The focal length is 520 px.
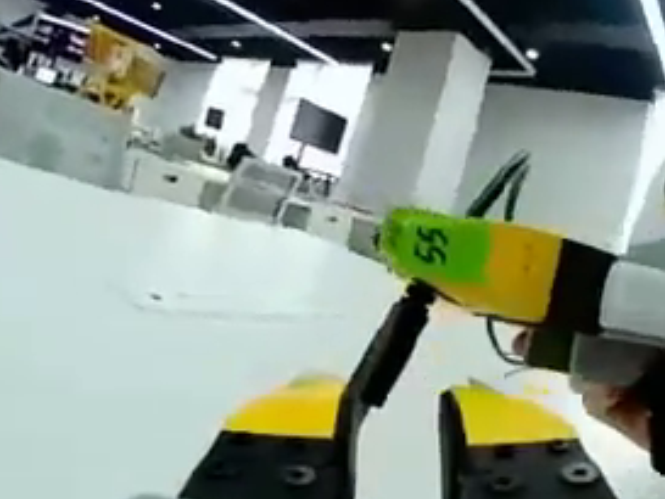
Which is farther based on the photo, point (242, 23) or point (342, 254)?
point (242, 23)

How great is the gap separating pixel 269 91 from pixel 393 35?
5.252 feet

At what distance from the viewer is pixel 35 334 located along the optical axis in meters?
0.294

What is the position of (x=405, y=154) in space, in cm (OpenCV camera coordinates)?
(65.6, -84.7, 452.7)

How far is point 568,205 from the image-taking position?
4.939 metres

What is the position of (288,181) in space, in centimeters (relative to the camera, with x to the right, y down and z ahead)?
(-25.6, -39.2, 297.7)

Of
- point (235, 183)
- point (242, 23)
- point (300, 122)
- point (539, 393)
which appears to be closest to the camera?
point (539, 393)

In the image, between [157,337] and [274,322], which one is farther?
[274,322]

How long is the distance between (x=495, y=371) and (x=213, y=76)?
228.52 inches

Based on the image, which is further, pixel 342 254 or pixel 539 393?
pixel 342 254

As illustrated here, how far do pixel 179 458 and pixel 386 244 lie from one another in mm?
166

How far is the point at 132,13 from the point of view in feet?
18.121

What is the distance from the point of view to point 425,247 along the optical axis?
0.144 meters

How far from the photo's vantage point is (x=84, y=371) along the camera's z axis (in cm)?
28.0

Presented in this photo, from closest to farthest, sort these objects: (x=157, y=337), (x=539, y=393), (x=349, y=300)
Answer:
(x=157, y=337), (x=539, y=393), (x=349, y=300)

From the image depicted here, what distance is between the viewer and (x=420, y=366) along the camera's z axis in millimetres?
494

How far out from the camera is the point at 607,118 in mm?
4708

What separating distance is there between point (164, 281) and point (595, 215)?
5081 mm

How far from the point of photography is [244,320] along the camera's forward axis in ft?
1.580

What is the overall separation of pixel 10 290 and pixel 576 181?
5.389 meters

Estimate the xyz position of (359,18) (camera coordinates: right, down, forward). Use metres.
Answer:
(0.250, -2.341, 4.859)

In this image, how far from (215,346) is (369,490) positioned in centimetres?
18.3

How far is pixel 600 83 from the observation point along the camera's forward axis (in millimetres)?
4527
